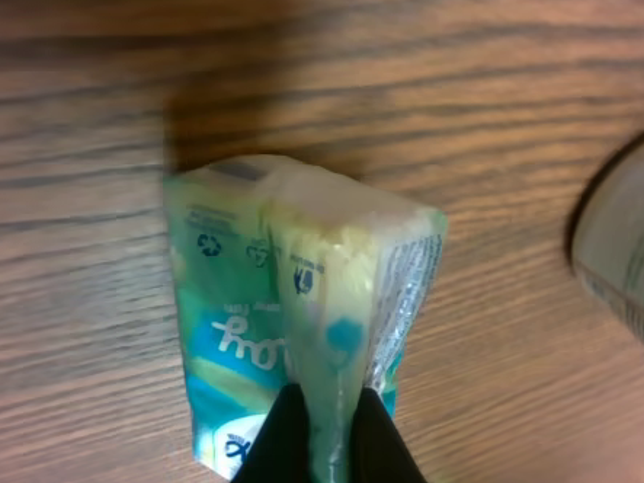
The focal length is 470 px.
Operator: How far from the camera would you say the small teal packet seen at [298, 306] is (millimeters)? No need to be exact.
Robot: 78 mm.
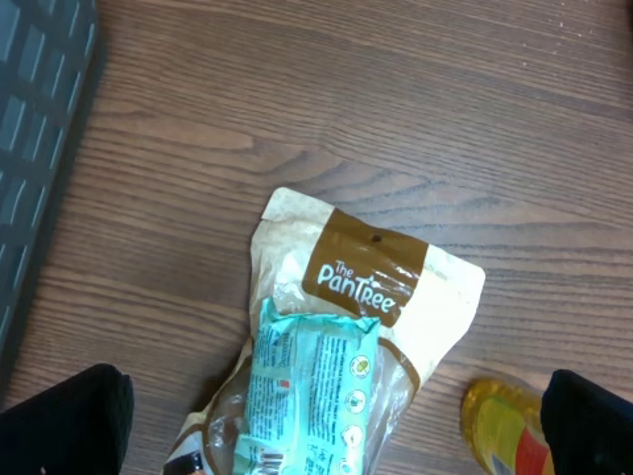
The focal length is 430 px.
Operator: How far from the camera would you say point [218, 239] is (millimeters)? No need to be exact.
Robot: 305 mm.
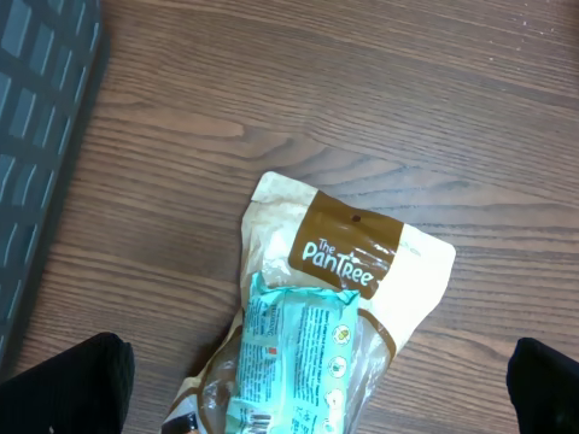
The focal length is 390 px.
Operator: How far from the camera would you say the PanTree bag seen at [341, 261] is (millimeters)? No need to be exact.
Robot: 270 mm.
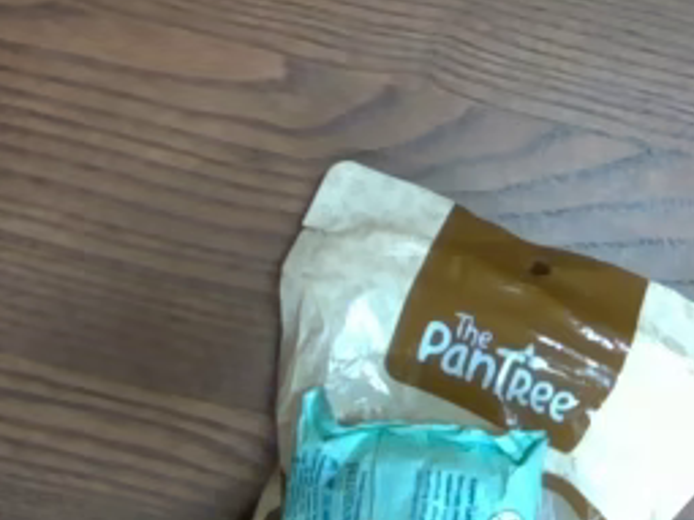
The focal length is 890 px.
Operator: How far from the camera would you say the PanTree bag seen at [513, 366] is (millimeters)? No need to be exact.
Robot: 264 mm.
